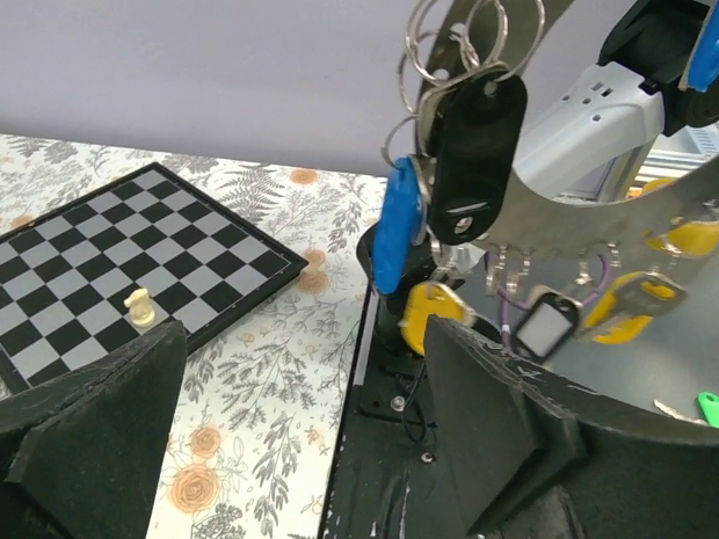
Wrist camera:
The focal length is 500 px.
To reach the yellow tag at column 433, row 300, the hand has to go right.
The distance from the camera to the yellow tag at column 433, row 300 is 0.385 metres.
